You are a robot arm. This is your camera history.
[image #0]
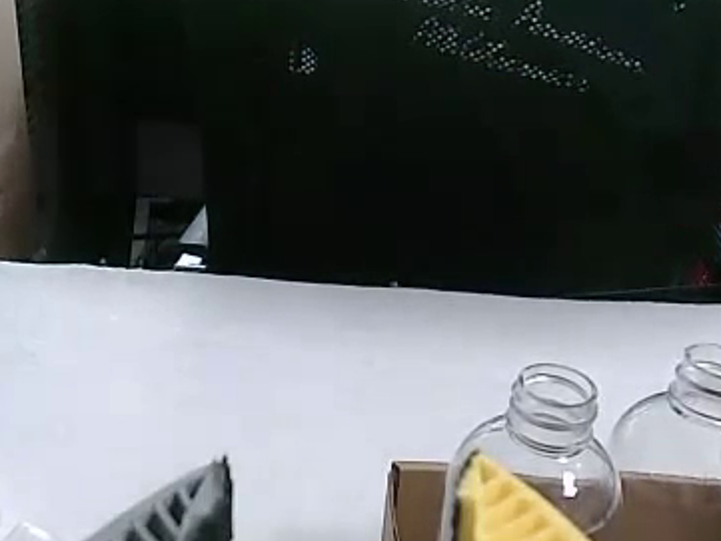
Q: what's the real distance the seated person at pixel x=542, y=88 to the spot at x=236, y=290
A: Around 28.0 centimeters.
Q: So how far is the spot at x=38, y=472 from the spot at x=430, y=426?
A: Approximately 19.3 centimeters.
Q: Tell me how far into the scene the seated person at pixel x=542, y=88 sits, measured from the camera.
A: I'd say 68.0 centimeters.
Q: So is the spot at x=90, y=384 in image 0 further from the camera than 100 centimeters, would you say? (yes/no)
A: No
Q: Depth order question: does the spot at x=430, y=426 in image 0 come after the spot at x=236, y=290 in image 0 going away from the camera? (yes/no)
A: No
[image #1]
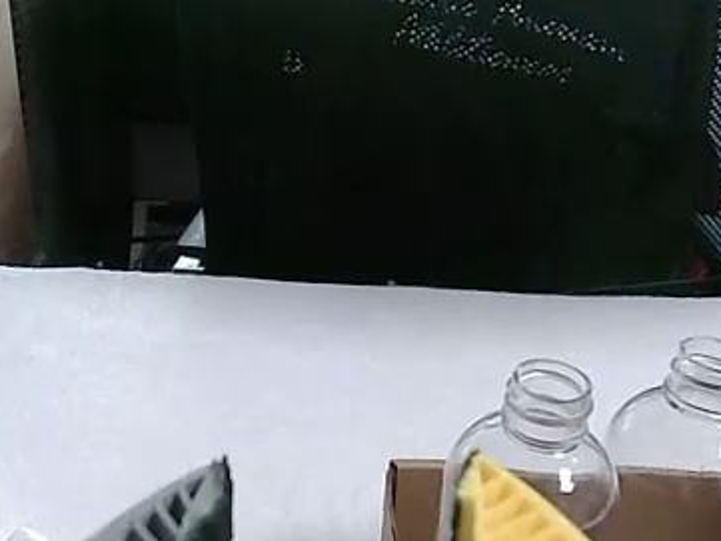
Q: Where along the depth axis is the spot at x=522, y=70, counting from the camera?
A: About 67.5 centimeters from the camera.
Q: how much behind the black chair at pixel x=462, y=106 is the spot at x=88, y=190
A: Around 141.6 centimeters, I think.
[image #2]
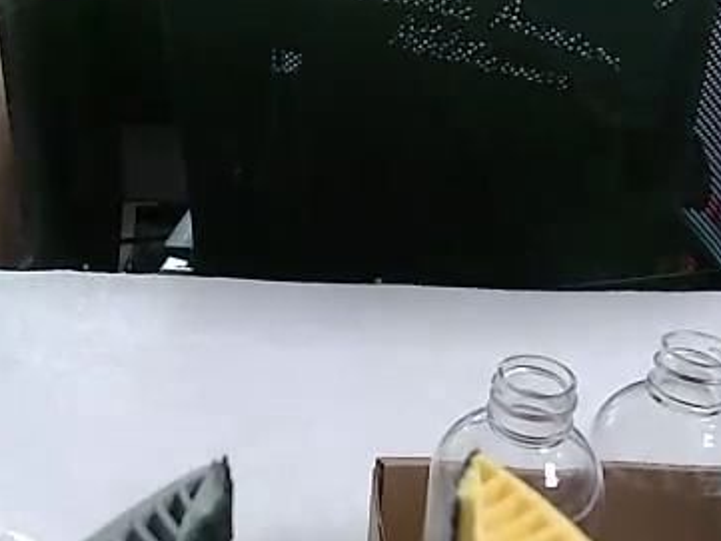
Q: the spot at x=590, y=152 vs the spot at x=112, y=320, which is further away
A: The more distant is the spot at x=590, y=152.
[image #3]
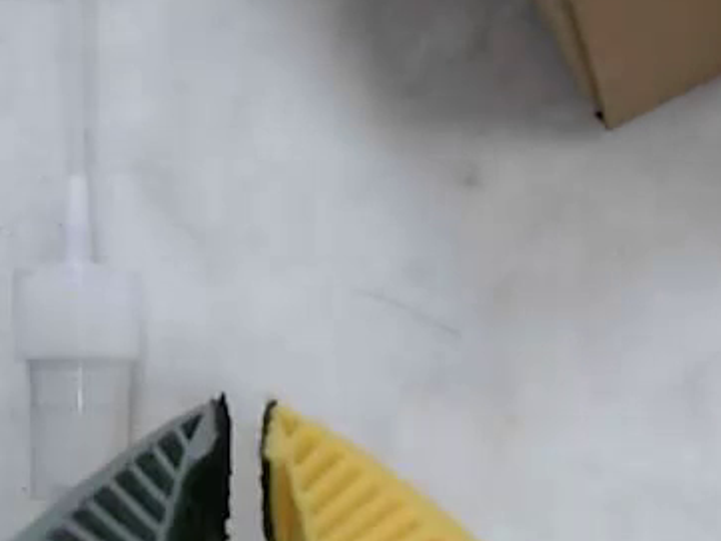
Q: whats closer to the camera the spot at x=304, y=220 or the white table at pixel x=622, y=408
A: Pretty sure it's the white table at pixel x=622, y=408.
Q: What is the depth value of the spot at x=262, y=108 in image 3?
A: It's 18.2 centimeters away.
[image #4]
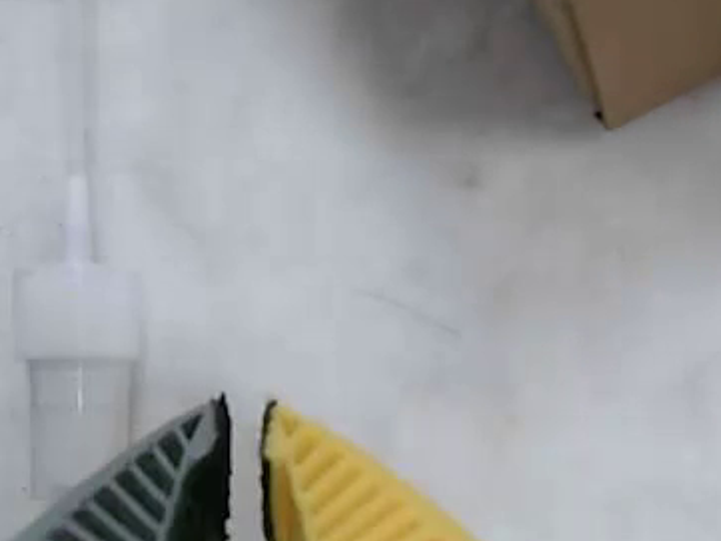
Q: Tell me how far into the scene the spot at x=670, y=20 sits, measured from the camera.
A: Maybe 12.6 centimeters.
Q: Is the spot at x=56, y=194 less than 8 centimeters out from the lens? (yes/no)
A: No
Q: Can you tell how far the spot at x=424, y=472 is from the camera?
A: Depth: 15.5 centimeters.
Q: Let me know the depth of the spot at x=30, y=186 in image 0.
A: Its depth is about 179.6 centimeters.
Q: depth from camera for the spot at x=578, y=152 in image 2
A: It's about 70.6 centimeters away.
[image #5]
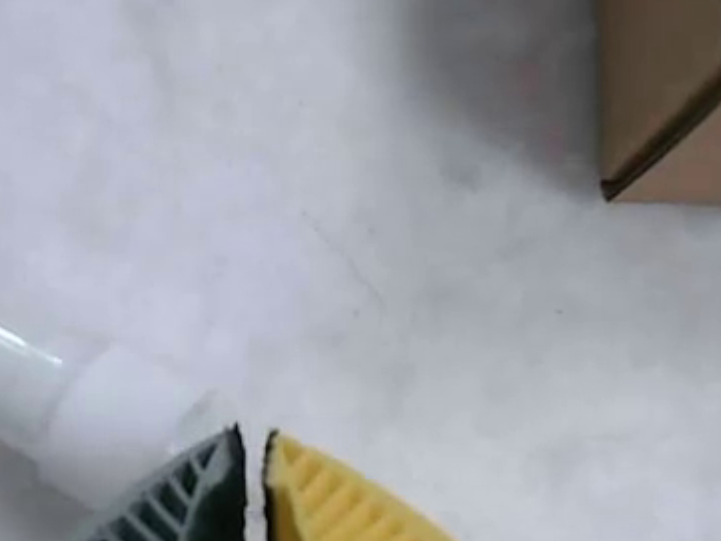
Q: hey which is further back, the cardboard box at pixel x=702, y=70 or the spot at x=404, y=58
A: The spot at x=404, y=58 lies farther out.
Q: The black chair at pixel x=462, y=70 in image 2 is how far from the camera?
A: Looks like 67.7 centimeters.
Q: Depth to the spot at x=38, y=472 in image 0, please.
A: 40.4 centimeters or so.
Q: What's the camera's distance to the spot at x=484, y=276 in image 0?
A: Somewhere near 79.7 centimeters.
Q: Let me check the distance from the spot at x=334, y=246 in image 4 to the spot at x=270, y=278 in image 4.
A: 1.5 centimeters or so.
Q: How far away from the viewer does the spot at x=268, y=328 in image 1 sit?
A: Close to 53.6 centimeters.
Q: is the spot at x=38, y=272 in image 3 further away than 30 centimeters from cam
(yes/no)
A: No
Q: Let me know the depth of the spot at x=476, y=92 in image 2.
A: It's about 68.5 centimeters away.
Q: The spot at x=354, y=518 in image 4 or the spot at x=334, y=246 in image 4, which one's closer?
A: Pretty sure it's the spot at x=354, y=518 in image 4.
